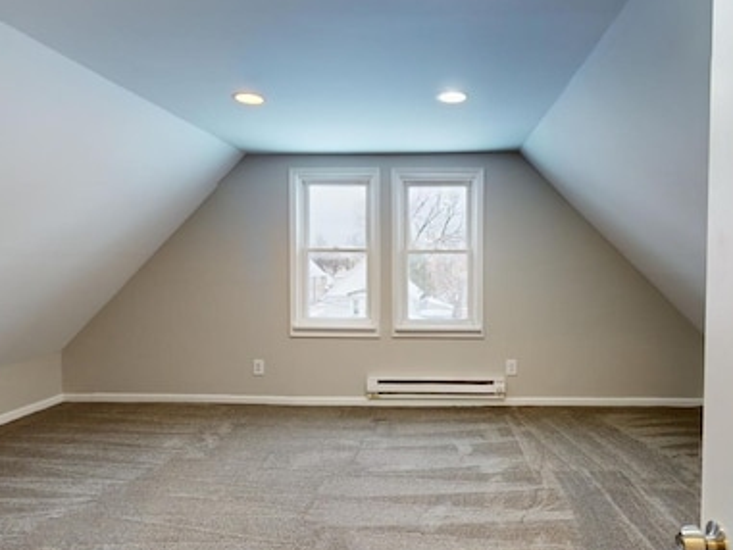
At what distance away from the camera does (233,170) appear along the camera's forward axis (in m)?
4.50

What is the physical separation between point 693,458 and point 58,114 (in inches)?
155

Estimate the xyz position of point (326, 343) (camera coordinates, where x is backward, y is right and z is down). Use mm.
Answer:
(-4442, -318, 583)

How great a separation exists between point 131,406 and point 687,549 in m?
4.63

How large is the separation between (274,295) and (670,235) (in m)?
3.09

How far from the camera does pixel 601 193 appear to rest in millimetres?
3278

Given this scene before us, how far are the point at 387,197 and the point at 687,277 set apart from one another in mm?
2374

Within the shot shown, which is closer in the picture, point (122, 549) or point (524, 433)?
point (122, 549)

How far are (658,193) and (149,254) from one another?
155 inches

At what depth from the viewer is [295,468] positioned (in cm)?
314

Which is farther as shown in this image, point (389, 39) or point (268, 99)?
point (268, 99)

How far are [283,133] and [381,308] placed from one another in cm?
162

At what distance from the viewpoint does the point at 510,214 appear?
4184 millimetres

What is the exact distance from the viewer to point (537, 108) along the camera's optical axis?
9.51 feet

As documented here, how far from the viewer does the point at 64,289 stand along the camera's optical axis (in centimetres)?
402

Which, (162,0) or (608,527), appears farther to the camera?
(608,527)

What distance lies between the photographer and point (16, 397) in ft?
14.5

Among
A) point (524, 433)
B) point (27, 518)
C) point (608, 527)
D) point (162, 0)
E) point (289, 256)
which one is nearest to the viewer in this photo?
point (162, 0)

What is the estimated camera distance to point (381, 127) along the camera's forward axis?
3.42 meters

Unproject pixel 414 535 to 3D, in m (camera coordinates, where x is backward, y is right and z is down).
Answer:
(-2.30, 0.23, 1.18)

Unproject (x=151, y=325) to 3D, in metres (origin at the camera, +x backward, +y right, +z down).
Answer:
(-4.67, -1.81, 0.44)

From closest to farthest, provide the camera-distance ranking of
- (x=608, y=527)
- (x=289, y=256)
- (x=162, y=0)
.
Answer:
(x=162, y=0)
(x=608, y=527)
(x=289, y=256)

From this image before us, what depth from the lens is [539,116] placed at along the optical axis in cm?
305
